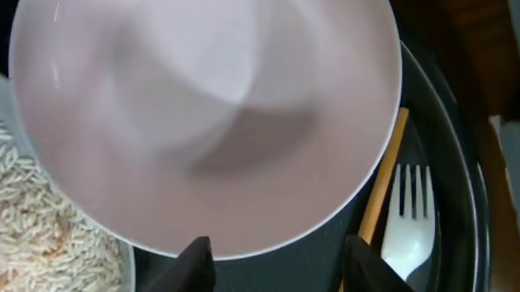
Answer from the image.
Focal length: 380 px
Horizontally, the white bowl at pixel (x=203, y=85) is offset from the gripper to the left.
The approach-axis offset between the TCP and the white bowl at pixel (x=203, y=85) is 8.2 centimeters.
